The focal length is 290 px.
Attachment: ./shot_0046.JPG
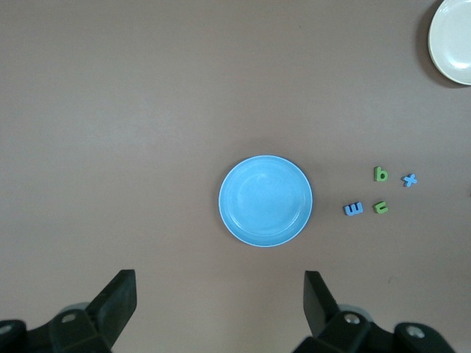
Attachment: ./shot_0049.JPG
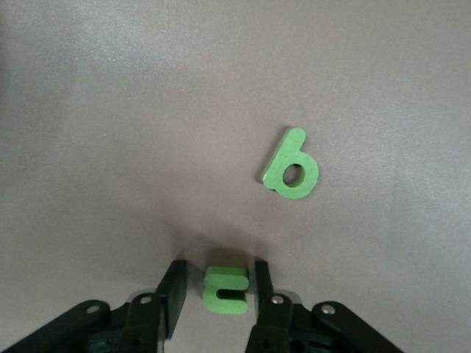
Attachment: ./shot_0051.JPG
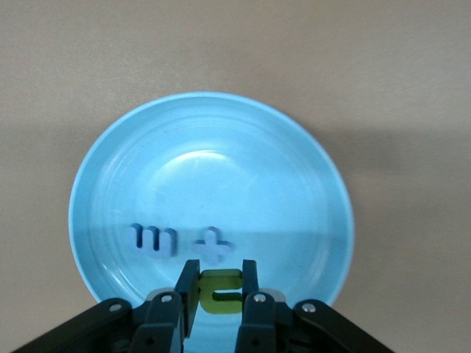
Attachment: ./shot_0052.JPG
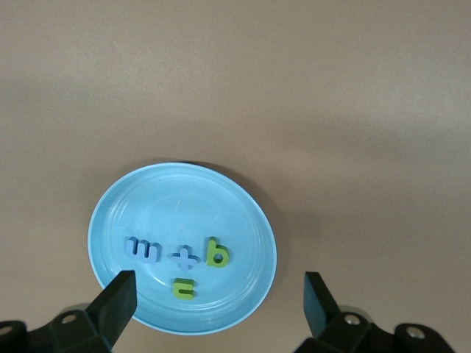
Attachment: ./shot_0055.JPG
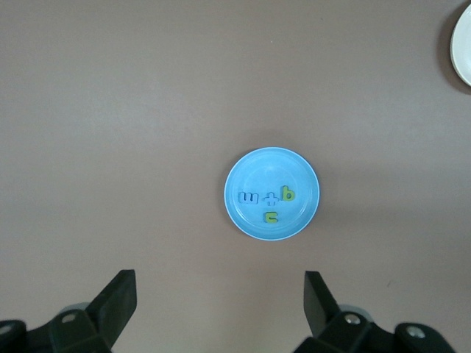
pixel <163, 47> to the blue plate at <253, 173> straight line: 12.6 inches.
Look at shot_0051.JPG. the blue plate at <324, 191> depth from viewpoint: 7.8 inches.
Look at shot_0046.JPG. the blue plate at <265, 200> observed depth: 24.8 inches.
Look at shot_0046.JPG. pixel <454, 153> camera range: 24.7 inches.
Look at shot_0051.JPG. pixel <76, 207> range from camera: 7.9 inches.
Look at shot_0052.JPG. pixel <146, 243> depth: 12.5 inches.
